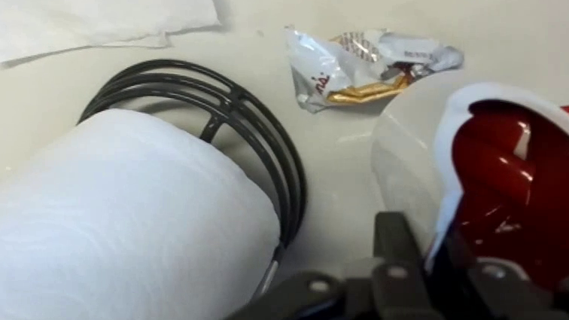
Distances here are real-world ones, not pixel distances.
### Q: distance between pixel [343, 87] and pixel [526, 294]? Roughly is fine.
~19 cm.

### What is the depth separation between pixel [526, 294] and pixel [383, 217], the farther of the two? Roughly is fine.
~5 cm.

### If I'm looking through this camera, how far away is pixel [278, 217]? Roughly is fine.
~34 cm.

### In this picture, how far from the camera is pixel [343, 87]? Roughly is fine.
~29 cm.

### How far is pixel [388, 267] from where the picture was taken? Roughly is fine.
~13 cm.

